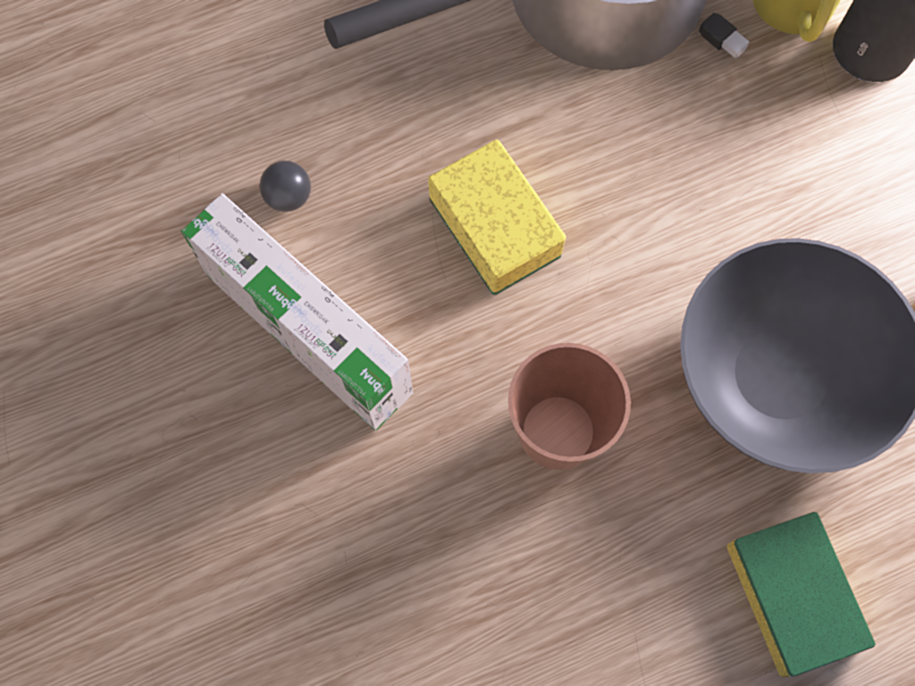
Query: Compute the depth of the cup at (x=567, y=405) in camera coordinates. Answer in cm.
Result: 80.7 centimeters.
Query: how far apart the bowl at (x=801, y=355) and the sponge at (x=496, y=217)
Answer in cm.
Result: 25.2 centimeters.
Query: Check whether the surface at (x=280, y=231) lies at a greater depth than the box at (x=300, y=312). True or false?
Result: True.
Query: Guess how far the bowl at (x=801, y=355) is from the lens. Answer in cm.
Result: 81.8 centimeters.
